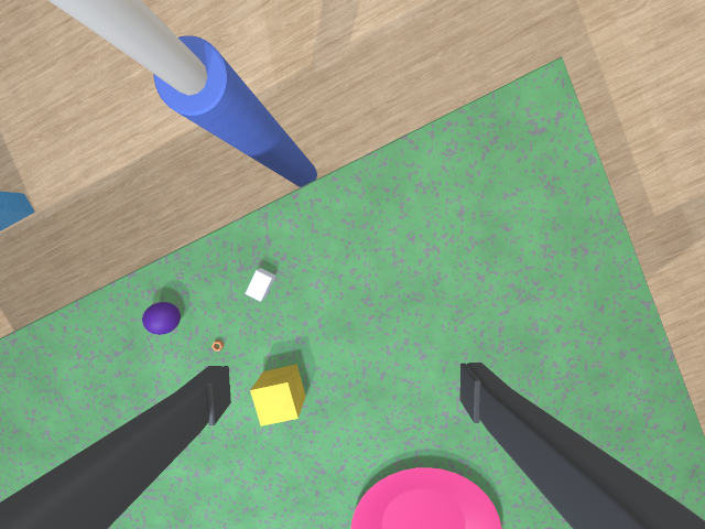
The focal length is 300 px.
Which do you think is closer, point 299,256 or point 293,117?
point 299,256

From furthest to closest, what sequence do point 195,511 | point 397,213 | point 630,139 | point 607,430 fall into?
point 630,139 > point 195,511 > point 607,430 > point 397,213

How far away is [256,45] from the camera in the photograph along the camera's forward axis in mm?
986

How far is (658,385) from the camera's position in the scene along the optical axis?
39.9 centimetres

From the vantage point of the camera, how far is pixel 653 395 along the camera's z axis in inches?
15.78

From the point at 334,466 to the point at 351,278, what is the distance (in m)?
0.279

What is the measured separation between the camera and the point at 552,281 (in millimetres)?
388

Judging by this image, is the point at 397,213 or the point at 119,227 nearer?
the point at 397,213

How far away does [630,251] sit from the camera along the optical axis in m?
0.379

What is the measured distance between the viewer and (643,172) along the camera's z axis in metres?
0.985

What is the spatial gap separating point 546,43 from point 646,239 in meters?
0.727

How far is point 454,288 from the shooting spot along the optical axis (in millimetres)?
394

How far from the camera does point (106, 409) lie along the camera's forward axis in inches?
17.23

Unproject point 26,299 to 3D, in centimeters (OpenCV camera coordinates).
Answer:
(-123.6, 13.2, 113.2)

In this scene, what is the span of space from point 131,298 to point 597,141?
132.6cm

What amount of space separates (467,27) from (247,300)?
1101 millimetres

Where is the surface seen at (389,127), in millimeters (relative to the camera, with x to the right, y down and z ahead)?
(124, -460, 1000)
